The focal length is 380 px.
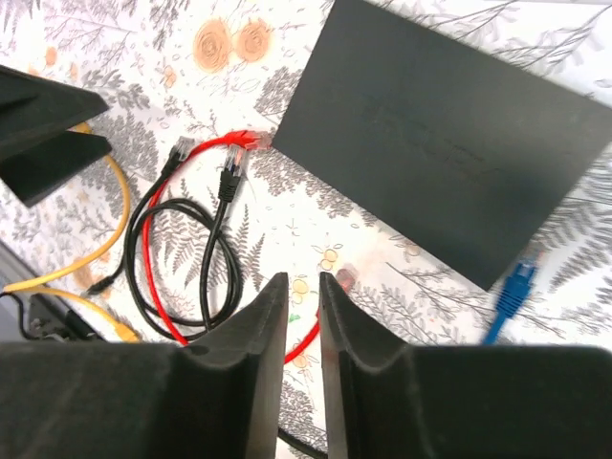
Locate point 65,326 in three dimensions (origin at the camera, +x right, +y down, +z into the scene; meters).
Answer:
(-0.300, 0.115, 0.462)

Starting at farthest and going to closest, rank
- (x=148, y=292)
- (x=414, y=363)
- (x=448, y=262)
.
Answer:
1. (x=148, y=292)
2. (x=448, y=262)
3. (x=414, y=363)

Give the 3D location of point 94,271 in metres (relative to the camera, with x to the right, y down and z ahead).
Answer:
(-0.238, 0.042, 0.418)

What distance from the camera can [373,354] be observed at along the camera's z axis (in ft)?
0.24

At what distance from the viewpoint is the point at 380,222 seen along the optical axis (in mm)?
244

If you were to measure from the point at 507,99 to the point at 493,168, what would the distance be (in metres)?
0.03

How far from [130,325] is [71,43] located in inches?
11.72

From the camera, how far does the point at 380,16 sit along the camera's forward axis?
20.1 centimetres

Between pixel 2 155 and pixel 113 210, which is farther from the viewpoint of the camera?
pixel 113 210

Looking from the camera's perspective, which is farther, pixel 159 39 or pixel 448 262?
pixel 159 39

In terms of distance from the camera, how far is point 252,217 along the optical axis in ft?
0.97

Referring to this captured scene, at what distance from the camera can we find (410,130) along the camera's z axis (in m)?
0.20

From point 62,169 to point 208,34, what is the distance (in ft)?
0.51

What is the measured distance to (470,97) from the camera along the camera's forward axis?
0.608ft

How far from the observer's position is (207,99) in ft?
0.99

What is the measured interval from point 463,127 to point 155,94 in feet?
0.86

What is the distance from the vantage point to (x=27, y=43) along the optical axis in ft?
1.38

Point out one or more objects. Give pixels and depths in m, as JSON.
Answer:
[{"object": "red plug", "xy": [244, 141], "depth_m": 0.283}, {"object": "blue plug", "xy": [516, 287], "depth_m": 0.199}]
